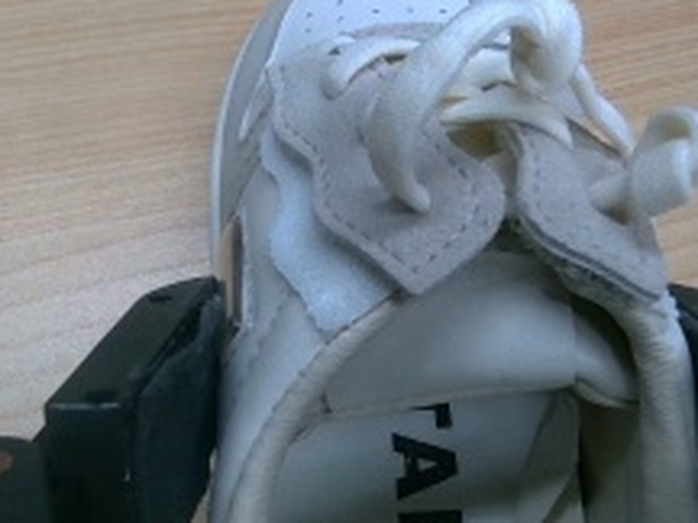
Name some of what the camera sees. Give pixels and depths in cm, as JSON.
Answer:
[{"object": "shoe", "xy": [405, 172], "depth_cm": 7.3}]

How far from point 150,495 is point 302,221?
34 mm

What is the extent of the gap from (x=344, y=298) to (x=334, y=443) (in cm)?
2.4

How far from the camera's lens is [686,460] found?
7.7 cm

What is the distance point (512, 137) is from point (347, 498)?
0.160 feet

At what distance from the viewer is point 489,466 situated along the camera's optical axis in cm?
8.9

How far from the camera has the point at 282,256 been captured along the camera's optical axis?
0.266ft

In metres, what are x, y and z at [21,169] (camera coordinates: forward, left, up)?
(0.162, 0.075, 0.021)

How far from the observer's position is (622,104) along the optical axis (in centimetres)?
17.5

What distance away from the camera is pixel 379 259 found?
0.242 feet

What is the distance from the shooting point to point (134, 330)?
0.08 metres

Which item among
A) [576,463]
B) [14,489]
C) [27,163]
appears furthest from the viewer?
[27,163]

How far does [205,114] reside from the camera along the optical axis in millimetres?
170

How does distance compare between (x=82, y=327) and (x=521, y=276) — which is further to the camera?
(x=82, y=327)

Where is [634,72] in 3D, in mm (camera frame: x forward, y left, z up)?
(180, -74, 49)

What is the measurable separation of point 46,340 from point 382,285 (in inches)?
3.84

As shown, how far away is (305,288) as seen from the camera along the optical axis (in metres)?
0.08

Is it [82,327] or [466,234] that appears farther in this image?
[82,327]
